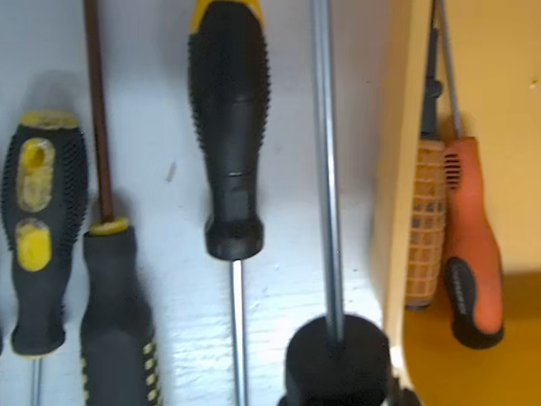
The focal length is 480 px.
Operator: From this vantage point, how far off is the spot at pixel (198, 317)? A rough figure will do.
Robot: Maybe 0.21 meters.
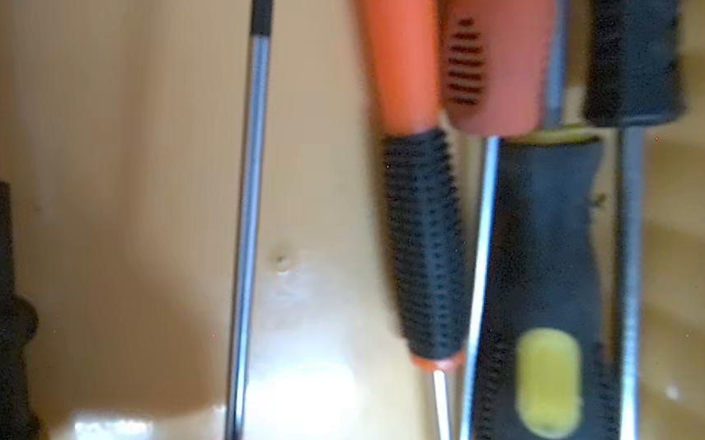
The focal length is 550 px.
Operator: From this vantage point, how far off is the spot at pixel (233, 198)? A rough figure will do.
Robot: Maybe 0.10 meters.
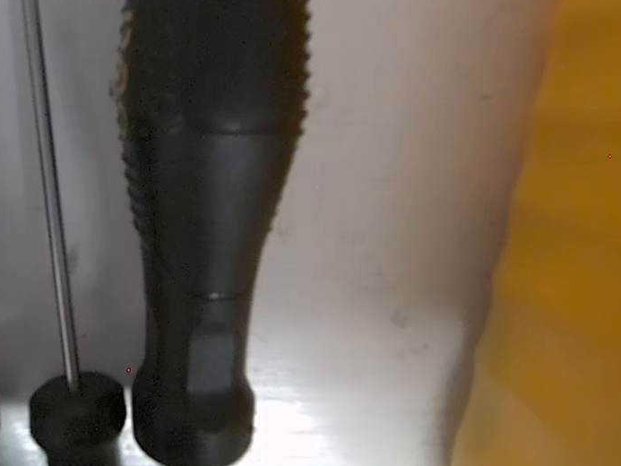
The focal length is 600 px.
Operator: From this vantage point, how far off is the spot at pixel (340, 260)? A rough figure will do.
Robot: Maybe 0.13 meters.
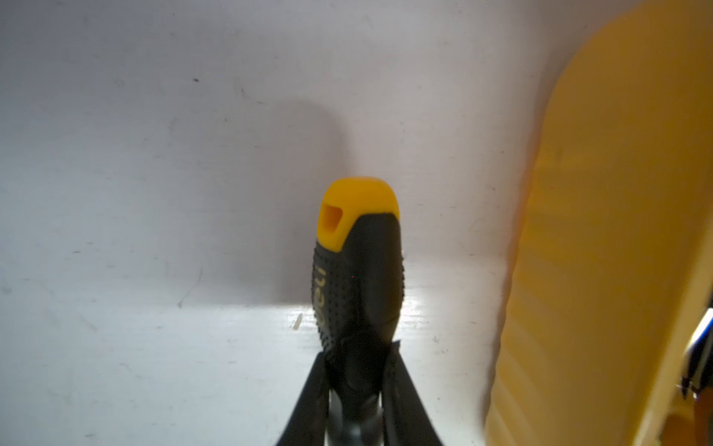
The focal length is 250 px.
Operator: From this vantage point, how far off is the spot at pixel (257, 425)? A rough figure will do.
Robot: Maybe 0.12 meters.
